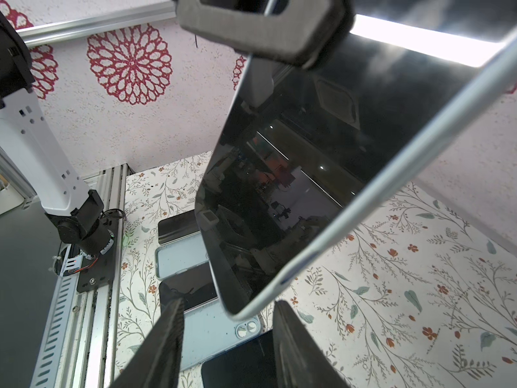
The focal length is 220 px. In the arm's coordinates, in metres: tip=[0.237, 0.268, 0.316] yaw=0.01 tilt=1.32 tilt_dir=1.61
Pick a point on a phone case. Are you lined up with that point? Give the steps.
Phone case: pixel (213, 333)
Where the gripper would land if lowered vertically: (227, 313)
Gap right in the image ≈ -0.060 m
Gap up in the image ≈ 0.085 m (as if seen from straight overhead; perspective puts the point's pixel below the landing spot)
Image right, in the arm's axes = (cos(yaw), sin(yaw)) = (cos(0.01), sin(0.01)) = (1.000, 0.010)
Image up, in the arm's axes = (-sin(yaw), cos(yaw)) = (-0.010, 1.000)
Move = gap right × image right + gap up × image up = -0.060 × (1.000, 0.010) + 0.085 × (-0.010, 1.000) = (-0.061, 0.084) m
New position = tip + move = (0.237, 0.268) + (-0.061, 0.084) = (0.176, 0.352) m
Length of the move = √((-0.061)² + 0.084²) = 0.104 m
Lined up (within 0.02 m)? 0.104 ≥ 0.02, so no
